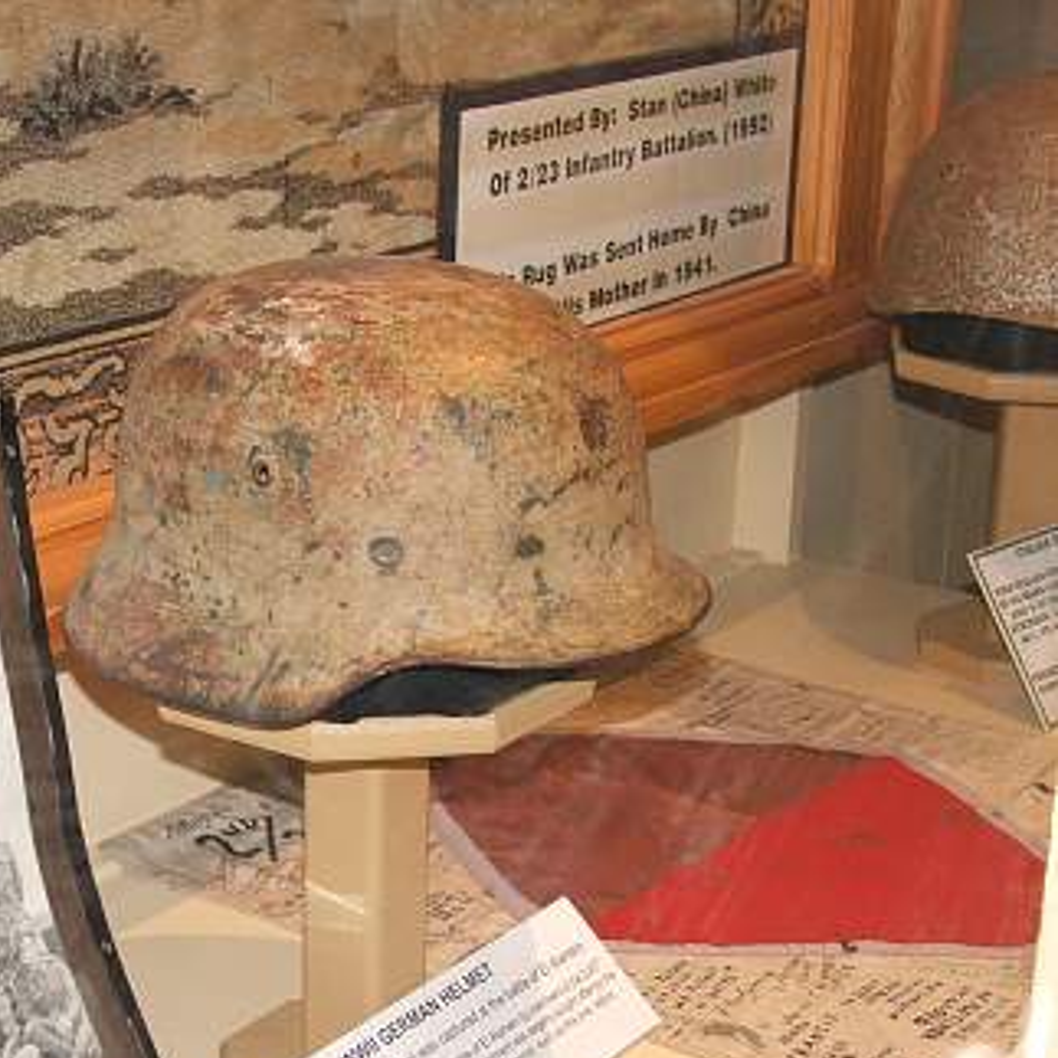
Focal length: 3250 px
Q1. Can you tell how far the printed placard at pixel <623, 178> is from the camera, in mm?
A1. ~2038 millimetres.

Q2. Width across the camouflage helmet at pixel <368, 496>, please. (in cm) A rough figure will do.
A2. ~23 centimetres.

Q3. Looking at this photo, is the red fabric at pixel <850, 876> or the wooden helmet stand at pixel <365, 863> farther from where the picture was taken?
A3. The red fabric.

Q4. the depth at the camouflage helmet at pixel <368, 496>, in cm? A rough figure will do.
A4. ~136 centimetres.

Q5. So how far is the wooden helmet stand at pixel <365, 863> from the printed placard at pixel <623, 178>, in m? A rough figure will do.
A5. ~0.69 metres.

